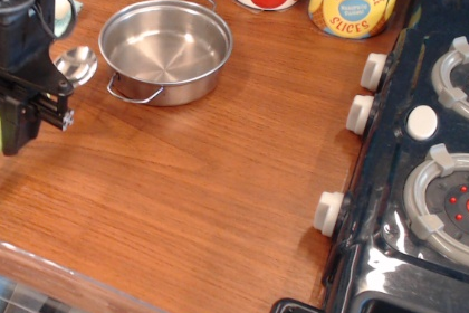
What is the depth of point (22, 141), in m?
0.419
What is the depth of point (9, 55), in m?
0.383
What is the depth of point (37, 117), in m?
0.433
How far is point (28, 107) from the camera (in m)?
0.401
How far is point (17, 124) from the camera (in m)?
0.407
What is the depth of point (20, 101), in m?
0.396
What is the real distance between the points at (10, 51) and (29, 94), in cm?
2.9
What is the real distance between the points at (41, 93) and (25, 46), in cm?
3.1
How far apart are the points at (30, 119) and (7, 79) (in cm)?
2.8
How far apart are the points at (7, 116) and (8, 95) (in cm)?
1.3
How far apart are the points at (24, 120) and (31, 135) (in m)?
0.039
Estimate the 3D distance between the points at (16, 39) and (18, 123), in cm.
5.3
